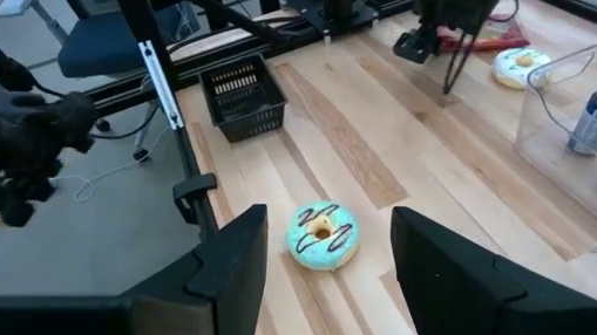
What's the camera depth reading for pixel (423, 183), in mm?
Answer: 486
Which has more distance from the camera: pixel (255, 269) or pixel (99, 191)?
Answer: pixel (99, 191)
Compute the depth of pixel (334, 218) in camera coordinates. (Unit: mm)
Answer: 432
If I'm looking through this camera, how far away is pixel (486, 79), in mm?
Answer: 607
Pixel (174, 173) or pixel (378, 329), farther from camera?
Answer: pixel (174, 173)
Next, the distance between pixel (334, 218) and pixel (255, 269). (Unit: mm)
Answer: 351
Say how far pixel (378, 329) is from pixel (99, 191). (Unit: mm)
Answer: 1828
